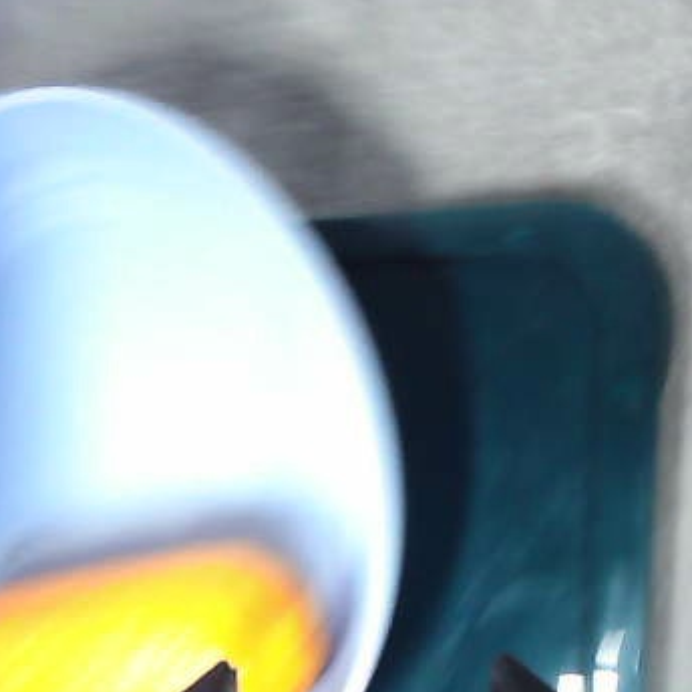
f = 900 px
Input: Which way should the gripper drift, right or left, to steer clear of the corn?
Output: right
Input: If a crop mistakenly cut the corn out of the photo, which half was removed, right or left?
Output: left
